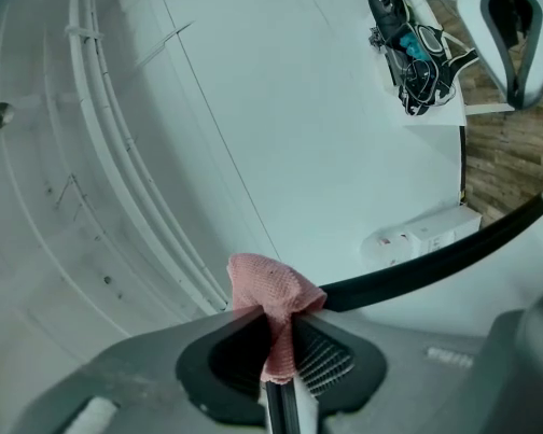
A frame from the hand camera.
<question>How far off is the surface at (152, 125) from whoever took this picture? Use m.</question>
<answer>Roughly 1.207 metres from the viewpoint.</answer>
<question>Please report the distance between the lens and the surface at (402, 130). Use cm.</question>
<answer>99.2 centimetres.</answer>
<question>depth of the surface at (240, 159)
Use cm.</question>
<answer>124.8 centimetres.</answer>
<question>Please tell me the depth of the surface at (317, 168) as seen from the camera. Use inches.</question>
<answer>I'd estimate 47.8 inches.</answer>
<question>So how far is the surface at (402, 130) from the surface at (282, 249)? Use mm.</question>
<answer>About 1484 millimetres apart.</answer>
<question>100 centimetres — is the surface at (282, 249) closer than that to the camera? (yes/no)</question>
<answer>no</answer>
